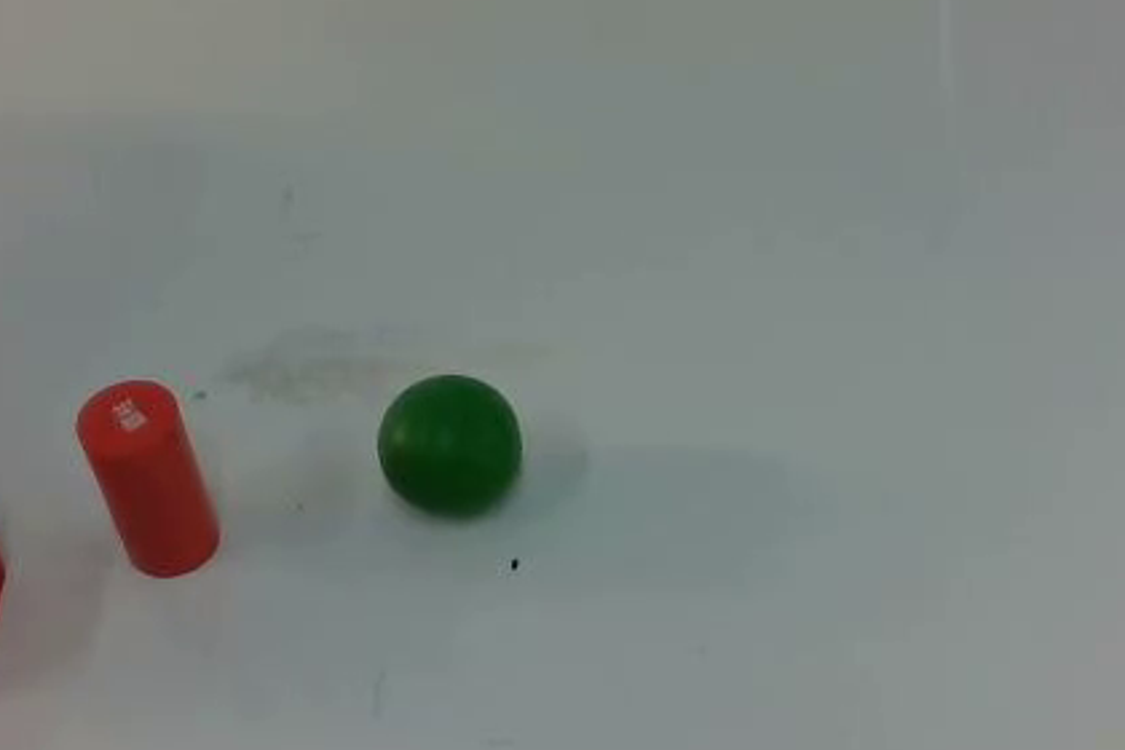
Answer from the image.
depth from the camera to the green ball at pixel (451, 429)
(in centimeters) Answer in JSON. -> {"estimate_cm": 49.4}
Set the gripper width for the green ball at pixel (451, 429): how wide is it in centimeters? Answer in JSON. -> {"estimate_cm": 4.4}
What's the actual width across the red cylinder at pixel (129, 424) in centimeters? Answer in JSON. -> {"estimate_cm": 2.7}
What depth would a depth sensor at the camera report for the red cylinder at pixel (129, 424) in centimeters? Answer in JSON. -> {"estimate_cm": 46.6}
